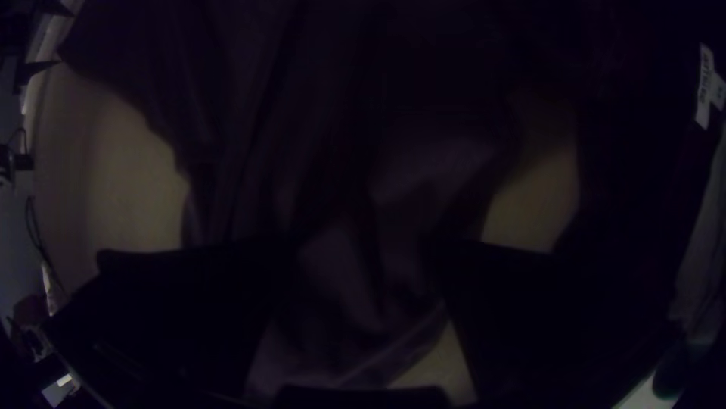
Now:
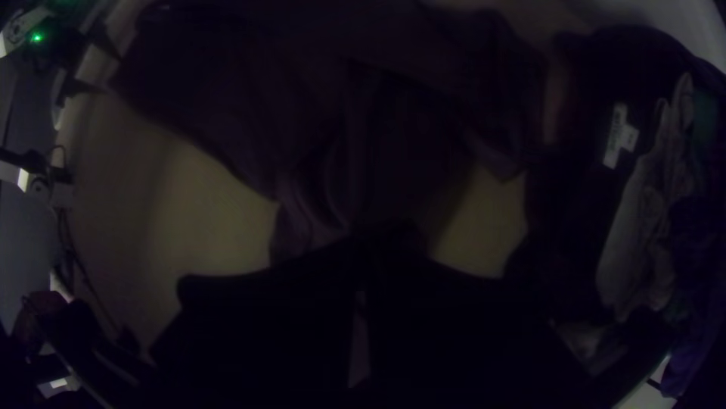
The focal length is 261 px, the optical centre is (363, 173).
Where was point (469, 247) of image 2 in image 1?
[504, 231]
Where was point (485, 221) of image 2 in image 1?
[527, 191]
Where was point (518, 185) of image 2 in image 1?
[569, 140]
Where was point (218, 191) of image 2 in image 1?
[142, 154]
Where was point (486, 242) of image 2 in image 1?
[528, 223]
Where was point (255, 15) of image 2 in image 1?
out of view
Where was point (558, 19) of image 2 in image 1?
out of view
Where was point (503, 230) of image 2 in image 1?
[550, 205]
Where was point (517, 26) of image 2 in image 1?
out of view
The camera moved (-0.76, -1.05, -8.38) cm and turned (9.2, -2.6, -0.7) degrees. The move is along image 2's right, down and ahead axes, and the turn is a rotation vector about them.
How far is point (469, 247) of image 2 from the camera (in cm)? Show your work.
Match in image 1: (504, 231)
Lens distortion: too large to triangulate
Depth ≈ 19.5 cm
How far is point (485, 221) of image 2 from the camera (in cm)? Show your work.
Match in image 1: (527, 191)
Lens distortion: too large to triangulate
Depth ≈ 19.6 cm
